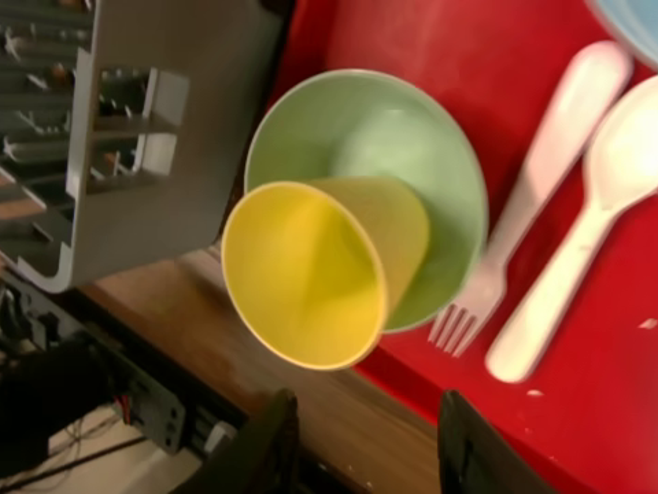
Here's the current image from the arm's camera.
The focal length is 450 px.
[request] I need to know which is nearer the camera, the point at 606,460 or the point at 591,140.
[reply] the point at 591,140
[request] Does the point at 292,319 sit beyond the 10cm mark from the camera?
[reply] yes
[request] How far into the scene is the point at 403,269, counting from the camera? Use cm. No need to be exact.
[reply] 18cm
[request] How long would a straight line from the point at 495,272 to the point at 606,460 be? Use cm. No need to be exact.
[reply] 12cm
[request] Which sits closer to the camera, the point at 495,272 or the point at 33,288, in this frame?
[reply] the point at 495,272
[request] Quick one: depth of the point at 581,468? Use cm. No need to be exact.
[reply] 23cm
